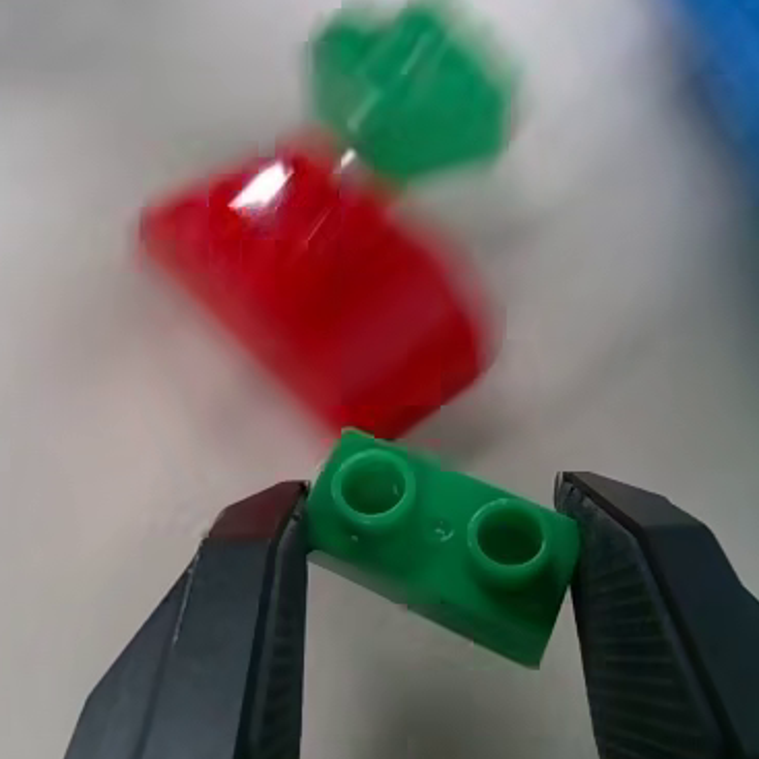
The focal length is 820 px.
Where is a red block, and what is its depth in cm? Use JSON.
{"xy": [354, 309], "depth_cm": 12.2}
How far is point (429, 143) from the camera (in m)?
0.152
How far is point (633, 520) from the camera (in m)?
0.079
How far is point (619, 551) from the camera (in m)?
0.079
